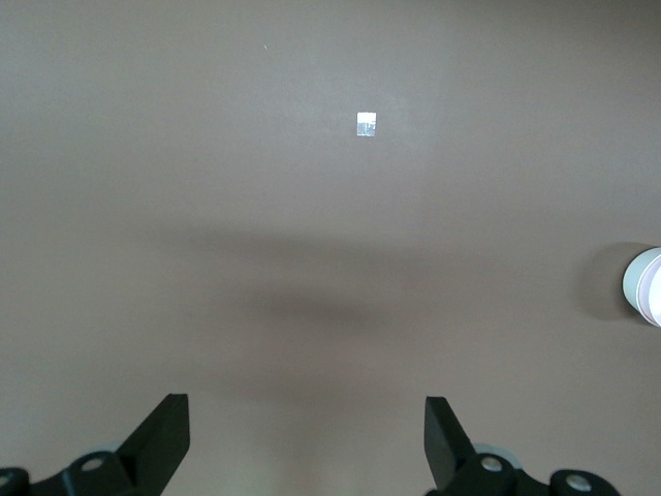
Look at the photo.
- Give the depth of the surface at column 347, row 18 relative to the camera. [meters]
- 0.499 meters
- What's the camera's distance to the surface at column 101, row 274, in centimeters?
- 57.3 centimeters
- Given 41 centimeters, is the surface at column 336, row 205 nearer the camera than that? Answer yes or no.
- no
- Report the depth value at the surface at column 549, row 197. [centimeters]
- 55.2 centimeters
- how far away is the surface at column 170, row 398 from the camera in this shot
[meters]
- 0.143 meters
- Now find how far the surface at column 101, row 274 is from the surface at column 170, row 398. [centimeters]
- 51.2 centimeters
